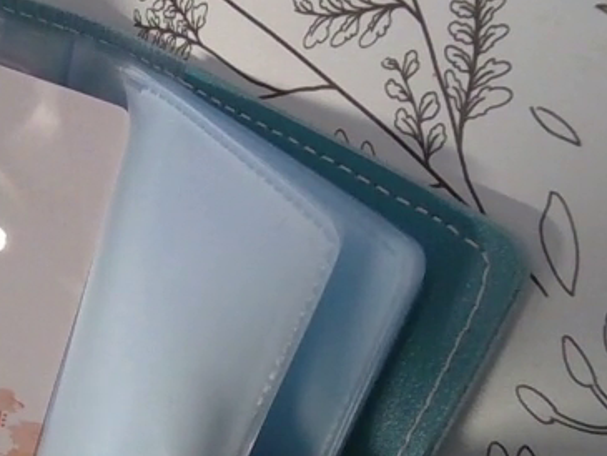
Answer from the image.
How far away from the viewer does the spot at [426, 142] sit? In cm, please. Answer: 9.1 centimeters
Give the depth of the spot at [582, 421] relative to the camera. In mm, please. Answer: 84 millimeters
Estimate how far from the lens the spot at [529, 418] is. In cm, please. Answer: 8.7 centimeters
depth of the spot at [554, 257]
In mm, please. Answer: 84 millimeters
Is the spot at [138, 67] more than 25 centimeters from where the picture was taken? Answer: no
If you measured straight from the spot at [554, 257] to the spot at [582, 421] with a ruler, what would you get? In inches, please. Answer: 0.8 inches
